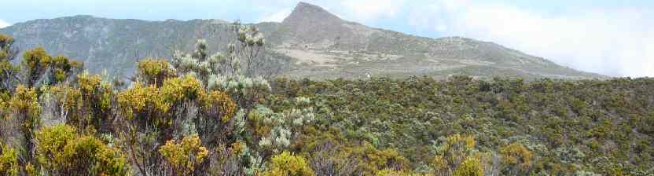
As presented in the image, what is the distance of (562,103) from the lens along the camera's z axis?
1657 inches

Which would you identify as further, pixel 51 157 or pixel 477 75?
pixel 477 75

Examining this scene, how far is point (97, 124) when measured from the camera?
31.9 ft

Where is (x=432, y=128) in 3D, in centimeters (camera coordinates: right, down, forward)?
(893, 343, 3446)

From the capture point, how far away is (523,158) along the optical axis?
83.5ft

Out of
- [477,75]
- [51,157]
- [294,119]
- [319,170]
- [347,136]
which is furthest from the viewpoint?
[477,75]

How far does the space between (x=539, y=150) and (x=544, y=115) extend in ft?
27.0

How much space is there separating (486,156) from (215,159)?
1360cm

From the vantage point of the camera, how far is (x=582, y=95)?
43.6m

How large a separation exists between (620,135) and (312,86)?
2834 centimetres

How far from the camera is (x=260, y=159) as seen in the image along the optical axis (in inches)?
512

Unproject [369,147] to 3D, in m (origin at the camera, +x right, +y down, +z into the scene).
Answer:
(2.50, 3.55, 24.22)

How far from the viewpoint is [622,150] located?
33822 millimetres

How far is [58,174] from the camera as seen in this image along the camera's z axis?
6389 millimetres

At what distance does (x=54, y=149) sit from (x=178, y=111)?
2798 mm

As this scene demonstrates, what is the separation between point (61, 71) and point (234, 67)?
7962 mm

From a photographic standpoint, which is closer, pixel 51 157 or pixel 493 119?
pixel 51 157

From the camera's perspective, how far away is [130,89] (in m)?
8.29

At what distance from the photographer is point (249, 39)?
65.5 ft

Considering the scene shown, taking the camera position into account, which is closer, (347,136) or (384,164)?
(384,164)

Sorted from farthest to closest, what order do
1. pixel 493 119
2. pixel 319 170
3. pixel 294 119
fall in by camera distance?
pixel 493 119 > pixel 294 119 > pixel 319 170

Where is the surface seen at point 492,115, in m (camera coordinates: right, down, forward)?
(15.87, 2.68, 39.34)

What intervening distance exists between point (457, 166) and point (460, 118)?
22640 millimetres
